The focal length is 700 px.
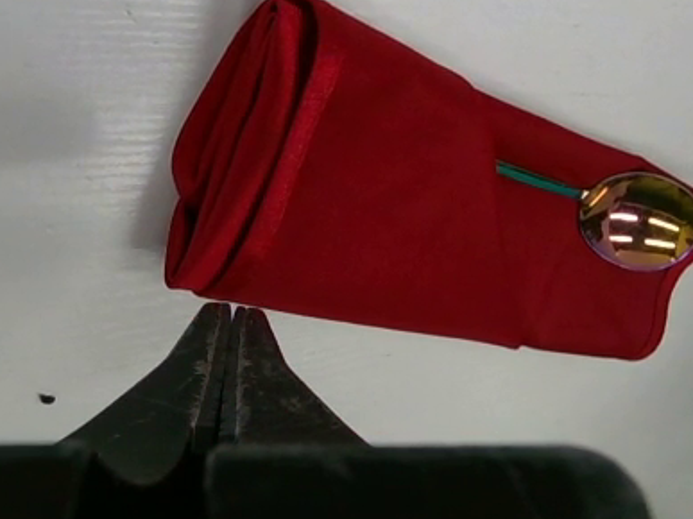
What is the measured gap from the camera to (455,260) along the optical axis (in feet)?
0.802

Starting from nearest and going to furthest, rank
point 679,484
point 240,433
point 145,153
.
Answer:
point 240,433, point 145,153, point 679,484

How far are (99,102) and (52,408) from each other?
0.096 metres

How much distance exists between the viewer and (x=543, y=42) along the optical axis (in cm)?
24.6

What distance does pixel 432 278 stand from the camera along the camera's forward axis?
9.44 inches

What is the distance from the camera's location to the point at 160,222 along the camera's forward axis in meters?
0.197

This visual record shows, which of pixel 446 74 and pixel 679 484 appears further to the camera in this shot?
pixel 679 484

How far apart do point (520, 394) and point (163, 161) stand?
0.712 feet

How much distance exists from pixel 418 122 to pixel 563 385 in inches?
7.74

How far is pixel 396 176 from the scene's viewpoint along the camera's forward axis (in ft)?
0.684

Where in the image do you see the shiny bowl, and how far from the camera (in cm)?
(640, 219), 28.6 cm

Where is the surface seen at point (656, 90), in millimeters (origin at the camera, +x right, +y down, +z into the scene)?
(121, -67, 290)

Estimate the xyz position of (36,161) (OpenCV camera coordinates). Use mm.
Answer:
(-79, -25, 170)

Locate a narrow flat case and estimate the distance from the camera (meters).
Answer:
(400, 204), 0.214 meters

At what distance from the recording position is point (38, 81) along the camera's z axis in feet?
0.530

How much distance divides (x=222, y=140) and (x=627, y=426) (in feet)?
1.053

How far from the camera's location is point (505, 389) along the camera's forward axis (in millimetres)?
330

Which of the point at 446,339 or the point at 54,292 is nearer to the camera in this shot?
the point at 54,292

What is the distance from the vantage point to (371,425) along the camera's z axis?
29.0cm
